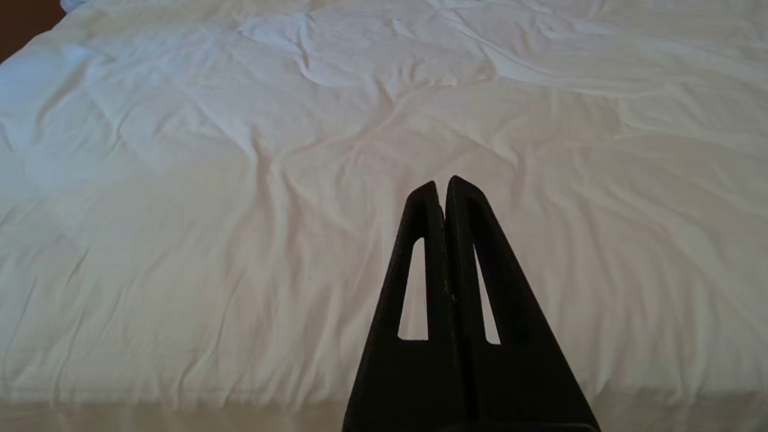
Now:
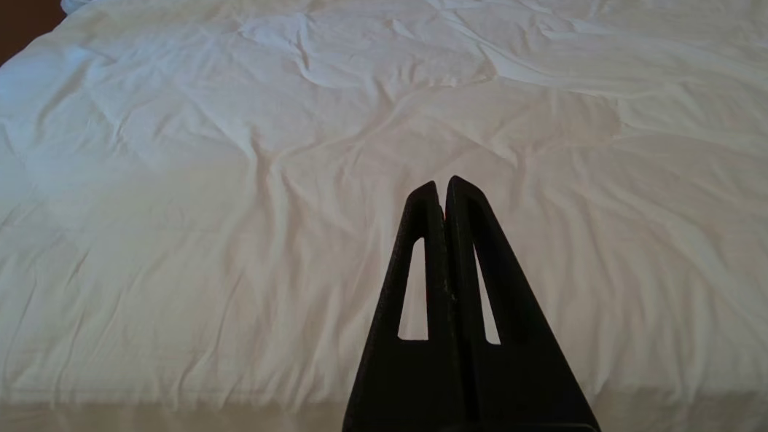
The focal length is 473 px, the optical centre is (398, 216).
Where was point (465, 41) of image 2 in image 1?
[466, 41]
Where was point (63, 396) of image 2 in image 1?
[63, 395]
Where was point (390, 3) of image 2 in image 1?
[391, 2]
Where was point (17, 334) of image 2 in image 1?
[17, 333]
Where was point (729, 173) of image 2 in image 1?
[730, 173]
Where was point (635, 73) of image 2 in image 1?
[636, 73]
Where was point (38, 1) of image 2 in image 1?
[38, 0]
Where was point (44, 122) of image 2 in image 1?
[43, 121]
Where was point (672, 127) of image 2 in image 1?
[672, 127]
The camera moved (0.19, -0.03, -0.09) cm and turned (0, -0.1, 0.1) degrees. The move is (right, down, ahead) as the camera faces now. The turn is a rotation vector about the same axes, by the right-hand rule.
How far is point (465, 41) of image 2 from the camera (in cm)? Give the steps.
In image 1: (466, 41)
Lens distortion: small
Without the rotation = (466, 41) rotated by (0, 0.1, -0.1) degrees = (467, 41)
Disparity in x = 467 - 465 = 2 px, too small to triangulate
Estimated depth: about 80.0 cm
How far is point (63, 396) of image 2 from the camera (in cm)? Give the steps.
In image 1: (63, 395)
Lens distortion: small
Without the rotation = (63, 395) rotated by (0, 0.1, -0.1) degrees = (65, 395)
Disparity in x = 65 - 63 = 2 px, too small to triangulate
Estimated depth: about 39.8 cm
